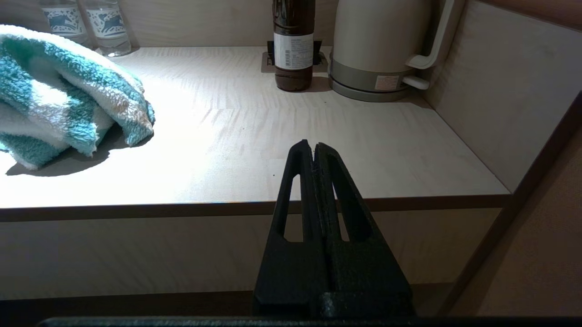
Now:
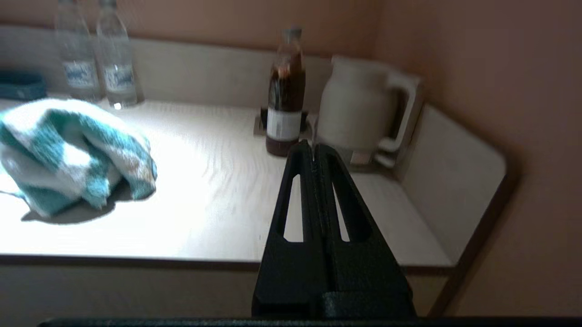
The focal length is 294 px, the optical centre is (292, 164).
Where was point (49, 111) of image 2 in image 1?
[3, 38]
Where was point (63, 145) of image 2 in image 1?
[31, 82]
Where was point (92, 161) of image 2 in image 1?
[71, 101]
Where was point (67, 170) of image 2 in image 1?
[41, 112]
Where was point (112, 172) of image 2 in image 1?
[100, 115]
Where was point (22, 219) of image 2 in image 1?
[8, 173]
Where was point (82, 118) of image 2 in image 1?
[46, 46]
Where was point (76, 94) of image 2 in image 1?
hidden
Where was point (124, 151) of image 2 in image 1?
[107, 87]
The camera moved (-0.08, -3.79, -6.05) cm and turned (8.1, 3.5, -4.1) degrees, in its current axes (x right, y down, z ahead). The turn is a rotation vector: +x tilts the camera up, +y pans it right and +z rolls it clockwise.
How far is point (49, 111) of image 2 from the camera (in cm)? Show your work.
Match in image 1: (3, 38)
Lens distortion: small
With the camera's turn undone = (3, 38) rotated by (-8.1, -3.5, 4.1) degrees = (-8, 58)
Parallax in x = -8 - 49 = -57 px
Pixels from centre = -8 - 292 = -300 px
Depth = (focal length * move right - pixels from centre * move ahead) / parallax = (294 * (-0.08) - (-300) * (-6.05)) / (-57) = (-23.52 - 1815) / (-57) = -1838.52 / (-57) = 32.3 cm
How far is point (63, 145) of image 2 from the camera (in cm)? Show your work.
Match in image 1: (31, 82)
Lens distortion: small
With the camera's turn undone = (31, 82) rotated by (-8.1, -3.5, 4.1) degrees = (12, 103)
Parallax in x = 12 - 63 = -51 px
Pixels from centre = 12 - 292 = -280 px
Depth = (focal length * move right - pixels from centre * move ahead) / parallax = (294 * (-0.08) - (-280) * (-6.05)) / (-51) = (-23.52 - 1694) / (-51) = -1717.52 / (-51) = 33.7 cm
